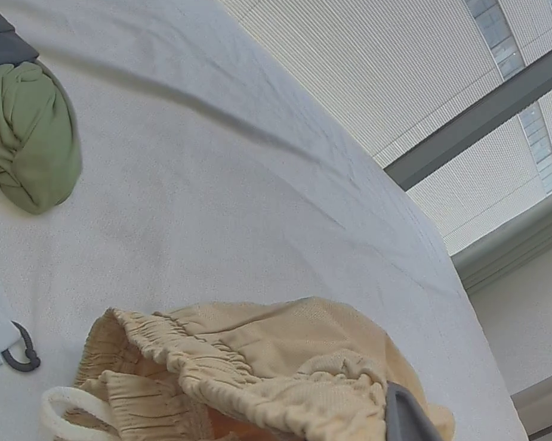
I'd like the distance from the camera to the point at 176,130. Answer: 407 millimeters
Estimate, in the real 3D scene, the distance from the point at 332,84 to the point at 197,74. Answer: 824 millimeters
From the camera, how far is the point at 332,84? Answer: 1207 millimeters
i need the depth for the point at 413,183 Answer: 1392 millimeters
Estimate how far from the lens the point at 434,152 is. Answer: 1312 millimeters
